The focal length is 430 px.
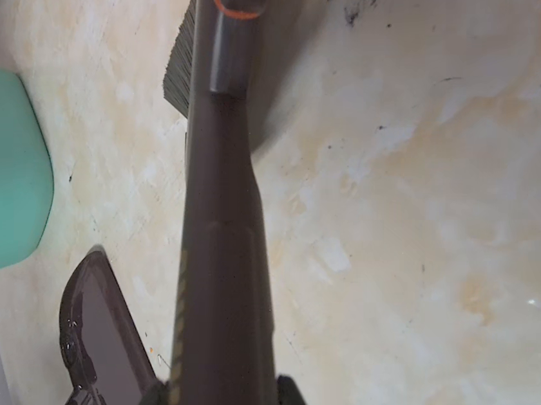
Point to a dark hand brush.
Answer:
(232, 121)

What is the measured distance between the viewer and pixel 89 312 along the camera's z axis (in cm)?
39.6

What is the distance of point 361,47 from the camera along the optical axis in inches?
6.46

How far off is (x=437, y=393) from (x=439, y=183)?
2.88 inches

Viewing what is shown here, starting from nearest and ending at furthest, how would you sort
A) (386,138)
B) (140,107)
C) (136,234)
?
(386,138) < (140,107) < (136,234)

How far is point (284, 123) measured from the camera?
19.7 centimetres

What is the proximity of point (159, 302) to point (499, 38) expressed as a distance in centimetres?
25.5

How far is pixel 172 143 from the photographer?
26.2cm

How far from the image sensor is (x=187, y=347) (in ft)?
0.277

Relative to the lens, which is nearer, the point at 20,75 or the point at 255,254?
the point at 255,254

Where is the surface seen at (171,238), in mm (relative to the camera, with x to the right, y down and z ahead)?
(-67, 21, 283)

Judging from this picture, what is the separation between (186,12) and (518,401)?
8.51 inches

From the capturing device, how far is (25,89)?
439 mm

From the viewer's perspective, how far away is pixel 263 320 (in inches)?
3.56

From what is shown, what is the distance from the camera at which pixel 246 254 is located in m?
0.097

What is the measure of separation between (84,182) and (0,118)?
12.4cm

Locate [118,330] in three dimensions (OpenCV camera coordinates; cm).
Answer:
(-13.0, 9.9, 36.2)

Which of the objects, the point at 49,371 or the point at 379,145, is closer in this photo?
the point at 379,145
